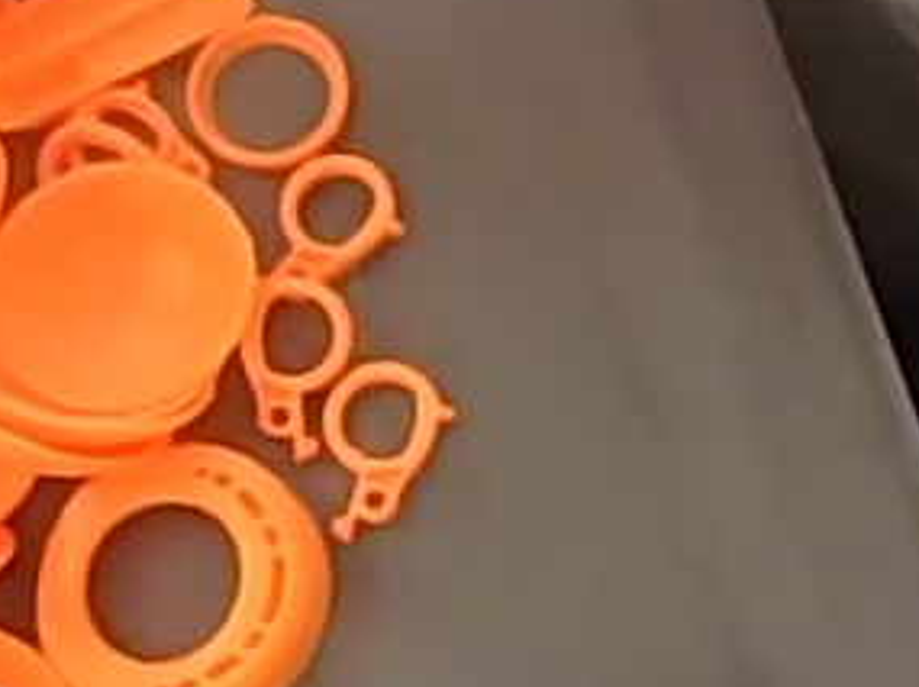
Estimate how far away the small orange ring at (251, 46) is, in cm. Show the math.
Edge pixels: (184, 93), (353, 93)
True size ≈ 3.7 cm
Size in the image = 353 − 184 = 169 px
Focal length ≈ 2040 px
Distance from the camera = focal length × true size ÷ size in the image = 2040 × 3.7 ÷ 169 = 44.7 cm
